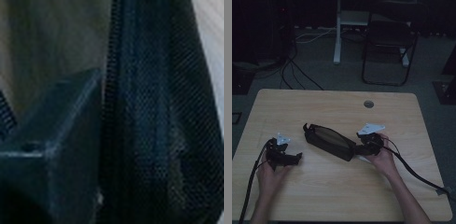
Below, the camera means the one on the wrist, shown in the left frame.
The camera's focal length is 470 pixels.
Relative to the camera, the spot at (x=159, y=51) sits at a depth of 0.10 m.
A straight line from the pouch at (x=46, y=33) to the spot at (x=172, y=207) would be 0.11 m long.
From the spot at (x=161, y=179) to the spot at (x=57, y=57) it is 0.11 m.
